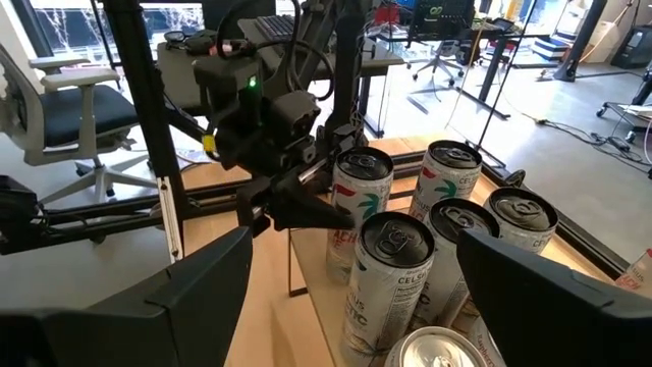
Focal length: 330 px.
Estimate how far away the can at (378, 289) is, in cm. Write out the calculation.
True size ≈ 5.1 cm
Opposite edges: (350, 284), (418, 296)
Size in the image = √((418 - 350)² + (296 - 284)²) = 69 px
Distance from the camera = focal length × true size / size in the image = 330 × 5.1 / 69 = 24.4 cm
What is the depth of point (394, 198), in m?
0.76
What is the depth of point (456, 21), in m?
2.35
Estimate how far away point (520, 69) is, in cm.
444.7
